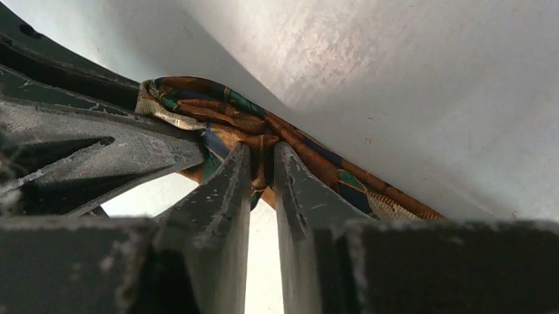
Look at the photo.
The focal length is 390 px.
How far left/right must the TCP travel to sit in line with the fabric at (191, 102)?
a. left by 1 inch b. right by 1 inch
a
